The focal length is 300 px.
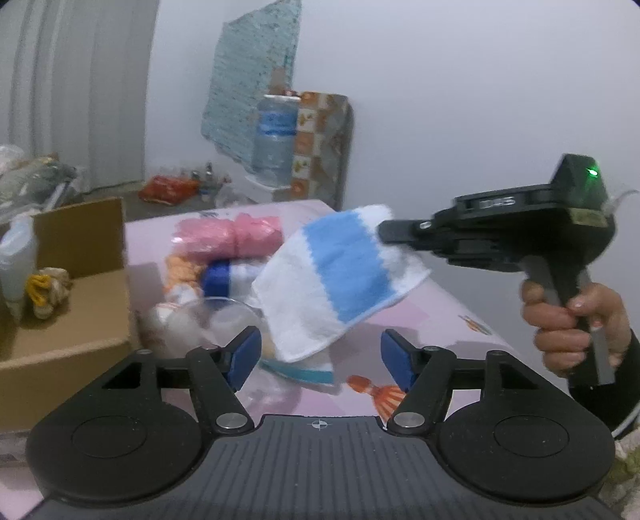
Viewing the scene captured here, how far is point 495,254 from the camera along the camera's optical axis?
19.5 centimetres

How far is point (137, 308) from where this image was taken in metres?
0.316

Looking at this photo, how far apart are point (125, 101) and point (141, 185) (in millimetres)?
838

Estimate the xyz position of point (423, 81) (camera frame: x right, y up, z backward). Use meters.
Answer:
(0.340, 0.605, -0.821)

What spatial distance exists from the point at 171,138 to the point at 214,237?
258.6 centimetres

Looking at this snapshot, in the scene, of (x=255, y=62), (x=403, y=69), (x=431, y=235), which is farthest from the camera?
(x=255, y=62)

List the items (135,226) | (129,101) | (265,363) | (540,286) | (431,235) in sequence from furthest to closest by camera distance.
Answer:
(129,101)
(135,226)
(265,363)
(431,235)
(540,286)

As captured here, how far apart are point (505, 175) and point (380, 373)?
0.716 metres

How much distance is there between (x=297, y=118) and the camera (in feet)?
3.779

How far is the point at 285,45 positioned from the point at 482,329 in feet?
5.441

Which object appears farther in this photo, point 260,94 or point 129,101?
point 129,101

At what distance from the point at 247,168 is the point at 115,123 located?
5.007ft

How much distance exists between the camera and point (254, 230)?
1.084 ft

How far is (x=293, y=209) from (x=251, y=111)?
1.403 m

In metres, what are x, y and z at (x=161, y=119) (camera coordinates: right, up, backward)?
(-1.424, 1.281, -2.170)

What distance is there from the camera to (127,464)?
0.039 meters

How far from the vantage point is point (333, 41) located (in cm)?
107.4

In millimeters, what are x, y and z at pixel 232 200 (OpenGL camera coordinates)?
(-575, 409, -1852)

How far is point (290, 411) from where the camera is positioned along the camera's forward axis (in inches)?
9.46

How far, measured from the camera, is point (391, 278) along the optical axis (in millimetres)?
236

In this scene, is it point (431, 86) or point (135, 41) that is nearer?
point (431, 86)

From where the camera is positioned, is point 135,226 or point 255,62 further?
point 255,62

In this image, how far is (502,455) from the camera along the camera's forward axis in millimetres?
42
